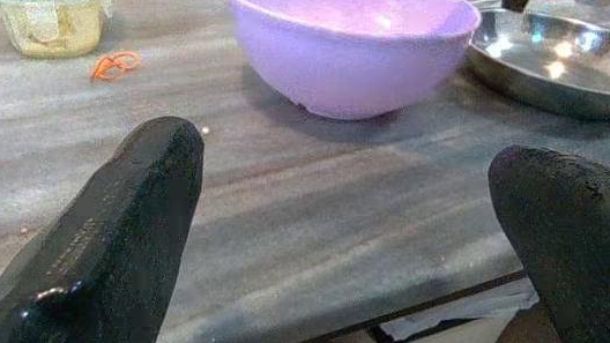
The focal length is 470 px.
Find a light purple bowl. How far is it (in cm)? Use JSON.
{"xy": [344, 37], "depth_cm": 21.3}
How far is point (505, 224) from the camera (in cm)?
9.8
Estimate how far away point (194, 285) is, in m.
0.168
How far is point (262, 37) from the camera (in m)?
0.234
